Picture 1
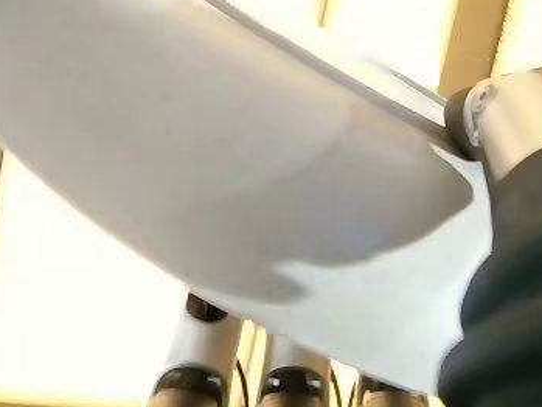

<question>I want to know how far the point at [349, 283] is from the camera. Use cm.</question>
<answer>8.6 cm</answer>
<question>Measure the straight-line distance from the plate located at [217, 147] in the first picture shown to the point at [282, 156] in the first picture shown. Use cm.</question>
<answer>1.1 cm</answer>
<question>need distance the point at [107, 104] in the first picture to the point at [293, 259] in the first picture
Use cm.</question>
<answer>4.4 cm</answer>
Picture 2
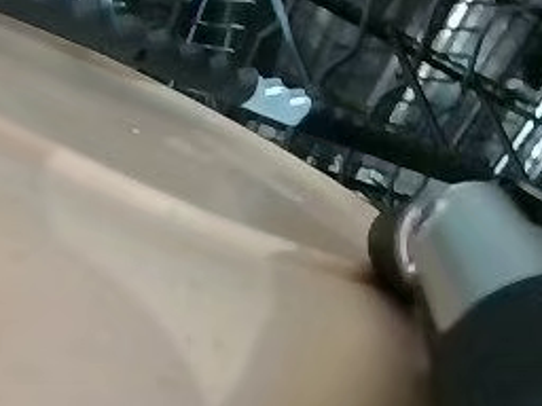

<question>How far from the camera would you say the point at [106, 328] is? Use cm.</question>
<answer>7.0 cm</answer>
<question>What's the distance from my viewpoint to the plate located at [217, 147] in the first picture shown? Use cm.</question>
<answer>8.5 cm</answer>
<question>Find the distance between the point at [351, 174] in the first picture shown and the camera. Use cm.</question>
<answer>8.3 cm</answer>
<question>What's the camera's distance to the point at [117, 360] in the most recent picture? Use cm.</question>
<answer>6.8 cm</answer>
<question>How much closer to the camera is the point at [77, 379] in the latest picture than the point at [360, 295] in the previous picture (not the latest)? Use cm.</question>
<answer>2.1 cm</answer>
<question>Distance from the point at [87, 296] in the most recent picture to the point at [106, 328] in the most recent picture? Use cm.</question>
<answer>0.4 cm</answer>
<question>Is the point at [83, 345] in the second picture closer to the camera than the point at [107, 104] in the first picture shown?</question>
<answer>yes</answer>
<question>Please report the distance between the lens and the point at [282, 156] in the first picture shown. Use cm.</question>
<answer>8.4 cm</answer>
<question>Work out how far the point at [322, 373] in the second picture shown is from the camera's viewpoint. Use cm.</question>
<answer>7.8 cm</answer>
